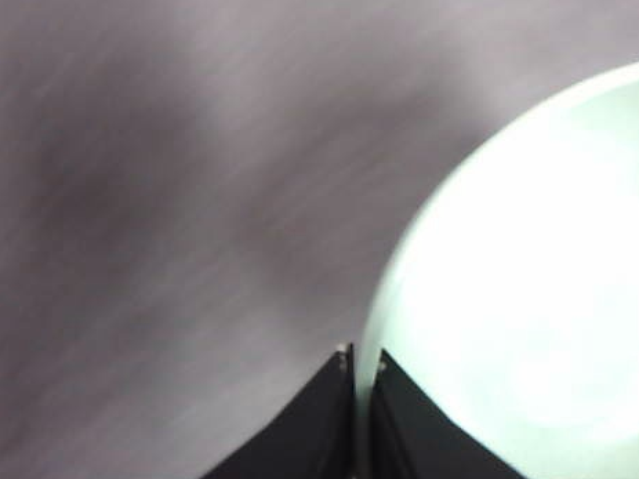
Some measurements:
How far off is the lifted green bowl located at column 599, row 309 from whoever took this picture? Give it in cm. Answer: 15.2 centimeters
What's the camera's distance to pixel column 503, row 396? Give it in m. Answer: 0.153 meters
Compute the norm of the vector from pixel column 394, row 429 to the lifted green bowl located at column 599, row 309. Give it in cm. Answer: 8.3 centimeters
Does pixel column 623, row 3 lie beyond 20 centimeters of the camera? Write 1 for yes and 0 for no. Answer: 1
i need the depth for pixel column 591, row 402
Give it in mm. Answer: 155 millimeters
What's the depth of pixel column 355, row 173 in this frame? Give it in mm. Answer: 290 millimeters
